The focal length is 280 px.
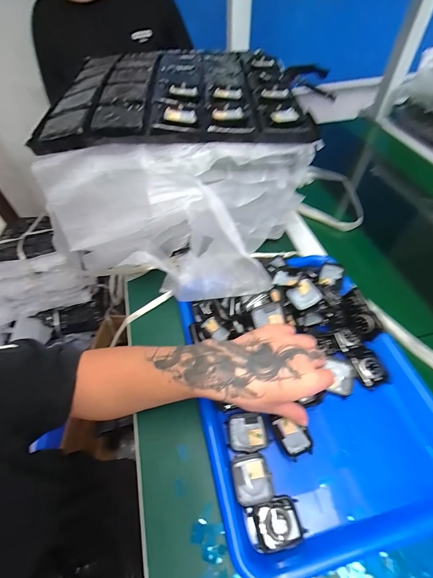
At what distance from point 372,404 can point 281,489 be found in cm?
14.1

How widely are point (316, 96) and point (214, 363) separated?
144.9cm

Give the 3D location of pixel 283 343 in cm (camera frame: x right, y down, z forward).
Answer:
(6.7, 5.5, 27.9)

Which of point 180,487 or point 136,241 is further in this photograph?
point 136,241

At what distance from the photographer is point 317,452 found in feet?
0.983

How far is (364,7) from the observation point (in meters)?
0.958

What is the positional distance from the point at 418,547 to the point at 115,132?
51.2 centimetres

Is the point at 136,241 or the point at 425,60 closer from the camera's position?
the point at 136,241

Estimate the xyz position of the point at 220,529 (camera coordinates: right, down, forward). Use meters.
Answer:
(0.004, 0.231, 0.267)

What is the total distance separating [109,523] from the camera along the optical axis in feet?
1.184

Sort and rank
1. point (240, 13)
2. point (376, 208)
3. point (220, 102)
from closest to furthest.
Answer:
1. point (220, 102)
2. point (240, 13)
3. point (376, 208)

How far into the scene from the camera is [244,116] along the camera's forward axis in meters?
0.328

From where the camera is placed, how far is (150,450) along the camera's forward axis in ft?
1.015

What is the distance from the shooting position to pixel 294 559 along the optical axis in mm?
240

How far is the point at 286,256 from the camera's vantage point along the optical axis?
455 mm

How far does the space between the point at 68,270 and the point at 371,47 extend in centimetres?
145.3

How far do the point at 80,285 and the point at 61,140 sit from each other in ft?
2.344

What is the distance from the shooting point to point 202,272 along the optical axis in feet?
1.353

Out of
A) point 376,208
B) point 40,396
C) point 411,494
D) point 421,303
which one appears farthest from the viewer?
point 421,303

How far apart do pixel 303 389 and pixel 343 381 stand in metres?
0.109

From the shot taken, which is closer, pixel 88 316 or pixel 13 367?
pixel 13 367

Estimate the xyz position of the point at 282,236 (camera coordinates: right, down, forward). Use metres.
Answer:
(0.114, -0.092, 0.483)

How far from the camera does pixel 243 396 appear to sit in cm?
25.1
